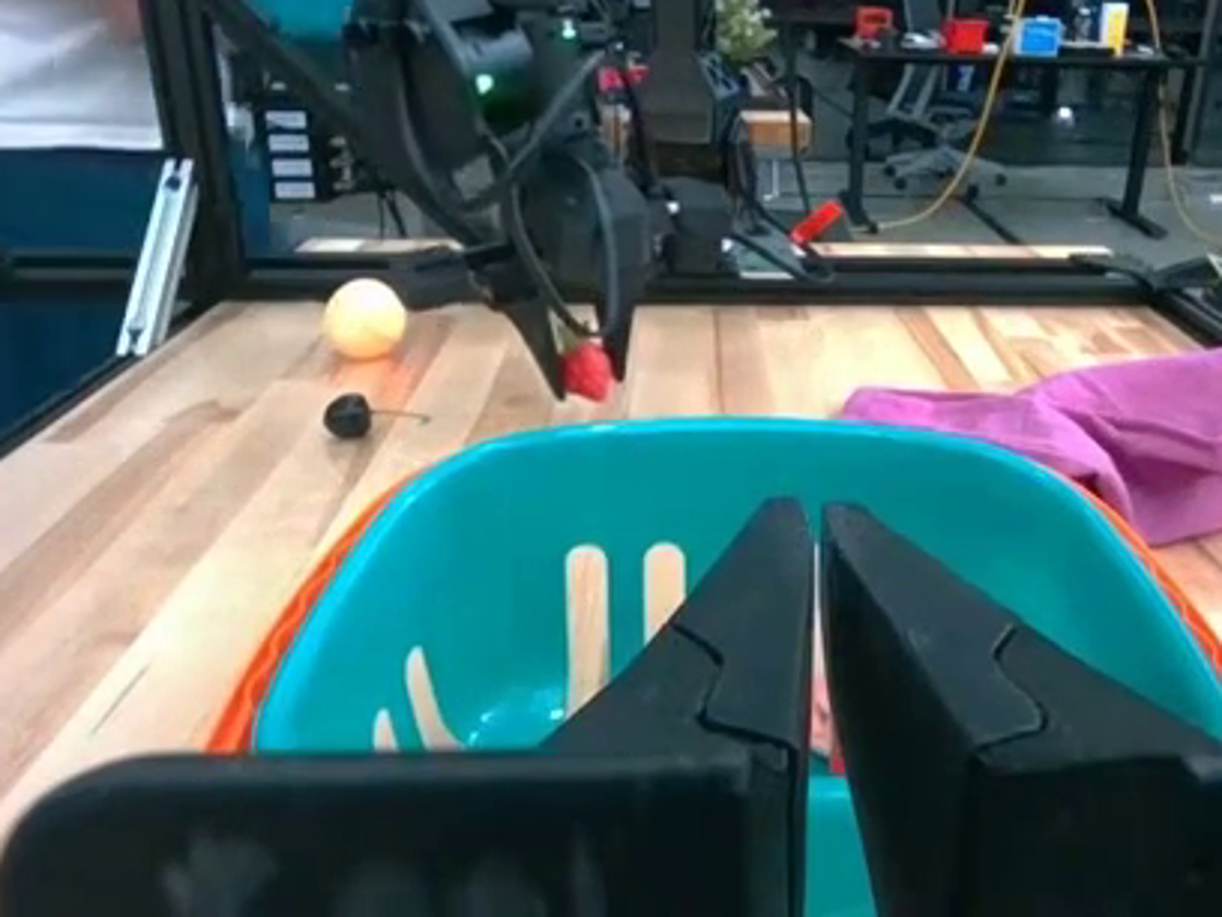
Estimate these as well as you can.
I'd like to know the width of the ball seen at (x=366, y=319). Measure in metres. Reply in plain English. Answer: A gripper closing on the ball seen at (x=366, y=319) needs an opening of about 0.050 metres.
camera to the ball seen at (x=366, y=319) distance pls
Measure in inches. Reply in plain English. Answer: Relative to the camera, the ball seen at (x=366, y=319) sits at a depth of 24.8 inches.
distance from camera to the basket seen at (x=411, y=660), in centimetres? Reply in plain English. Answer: The distance from the camera to the basket seen at (x=411, y=660) is 29.2 centimetres.
